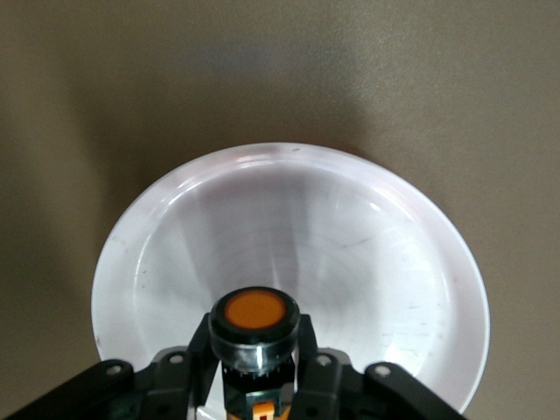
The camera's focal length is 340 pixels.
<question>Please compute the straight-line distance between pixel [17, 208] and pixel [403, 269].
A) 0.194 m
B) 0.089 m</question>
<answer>A</answer>
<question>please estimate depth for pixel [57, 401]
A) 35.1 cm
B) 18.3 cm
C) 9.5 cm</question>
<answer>C</answer>
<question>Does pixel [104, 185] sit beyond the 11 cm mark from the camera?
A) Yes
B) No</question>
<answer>A</answer>
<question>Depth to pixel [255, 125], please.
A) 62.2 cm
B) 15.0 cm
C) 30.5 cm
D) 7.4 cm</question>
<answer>B</answer>
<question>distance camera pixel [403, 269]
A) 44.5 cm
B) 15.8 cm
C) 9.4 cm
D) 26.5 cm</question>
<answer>B</answer>
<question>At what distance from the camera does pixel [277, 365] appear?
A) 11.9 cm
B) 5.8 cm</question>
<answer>A</answer>
